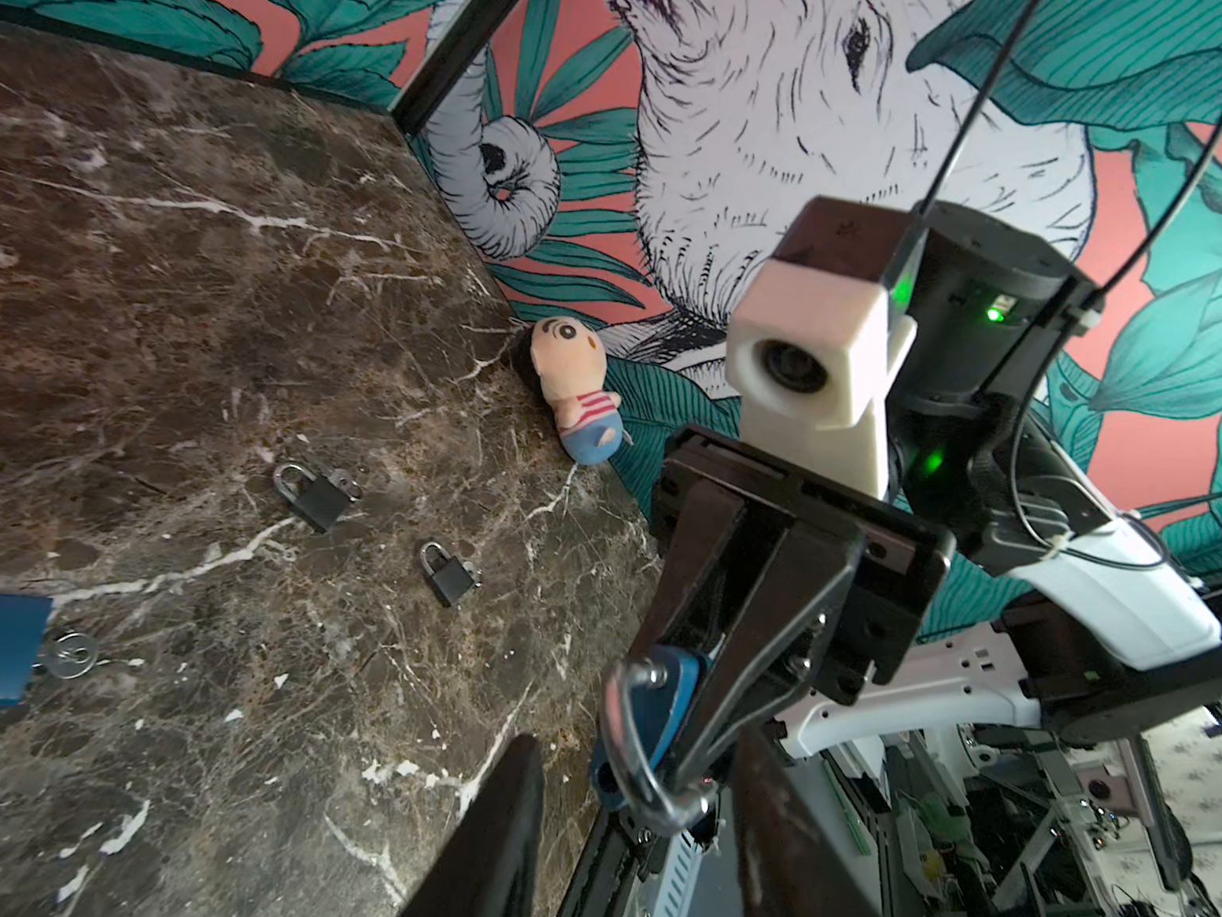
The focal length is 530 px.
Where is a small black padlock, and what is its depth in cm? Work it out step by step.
Pixel: (448, 572)
Edges: (425, 543), (463, 595)
Apparent size = √((463 - 425)² + (595 - 543)²) = 64 px
Real size ≈ 5.2 cm
Distance = focal length × real size / apparent size = 530 × 5.2 / 64 = 43.1 cm
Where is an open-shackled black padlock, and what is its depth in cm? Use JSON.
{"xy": [323, 497], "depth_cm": 38.3}
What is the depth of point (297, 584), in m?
0.355
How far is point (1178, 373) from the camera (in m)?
0.549
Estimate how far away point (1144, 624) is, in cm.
30.7
